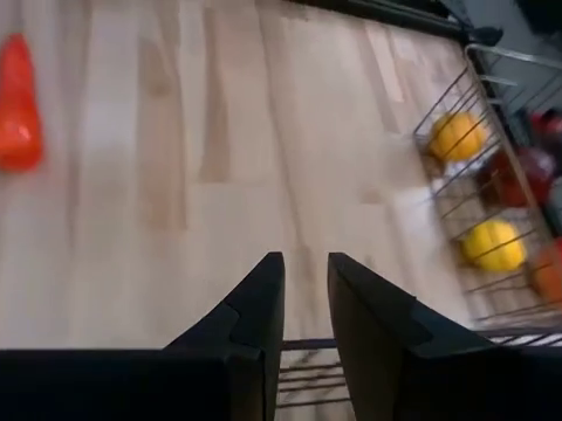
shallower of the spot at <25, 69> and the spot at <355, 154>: the spot at <25, 69>
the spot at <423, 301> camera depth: 15 inches
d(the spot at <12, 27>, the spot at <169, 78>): 6 inches
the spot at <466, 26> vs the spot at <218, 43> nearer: the spot at <218, 43>
